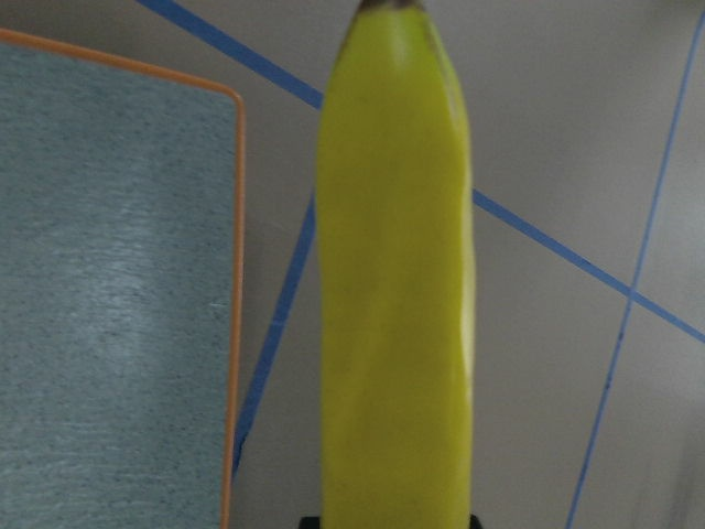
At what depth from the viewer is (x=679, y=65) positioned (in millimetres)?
560

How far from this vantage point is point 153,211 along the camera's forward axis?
21.6 centimetres

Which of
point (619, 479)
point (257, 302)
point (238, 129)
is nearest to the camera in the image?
point (238, 129)

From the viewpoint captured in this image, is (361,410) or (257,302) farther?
(257,302)

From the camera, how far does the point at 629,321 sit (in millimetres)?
558

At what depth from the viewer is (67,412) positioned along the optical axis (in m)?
0.203

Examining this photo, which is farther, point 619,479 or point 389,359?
point 619,479

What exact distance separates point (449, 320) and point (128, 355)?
0.502ft

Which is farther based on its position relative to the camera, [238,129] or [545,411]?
[545,411]

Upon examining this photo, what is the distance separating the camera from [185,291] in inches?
8.91

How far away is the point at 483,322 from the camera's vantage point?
422mm

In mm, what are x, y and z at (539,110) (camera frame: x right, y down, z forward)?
(158, -132, 433)

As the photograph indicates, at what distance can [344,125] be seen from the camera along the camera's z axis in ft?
0.376

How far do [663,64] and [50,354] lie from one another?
61.6 centimetres

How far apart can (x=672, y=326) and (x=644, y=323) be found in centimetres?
7.0

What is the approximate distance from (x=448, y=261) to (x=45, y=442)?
17.8cm

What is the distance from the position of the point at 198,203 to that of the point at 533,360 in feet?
1.165

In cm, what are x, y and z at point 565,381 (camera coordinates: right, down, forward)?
(20.8, 11.3, 50.0)

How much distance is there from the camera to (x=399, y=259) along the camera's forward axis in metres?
0.115

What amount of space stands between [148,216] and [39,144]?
0.047 meters

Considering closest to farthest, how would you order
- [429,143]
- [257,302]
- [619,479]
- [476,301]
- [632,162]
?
[429,143] < [257,302] < [476,301] < [632,162] < [619,479]

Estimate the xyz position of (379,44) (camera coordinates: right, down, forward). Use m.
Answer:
(0.006, -0.048, 0.112)

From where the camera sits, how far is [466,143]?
4.79 inches
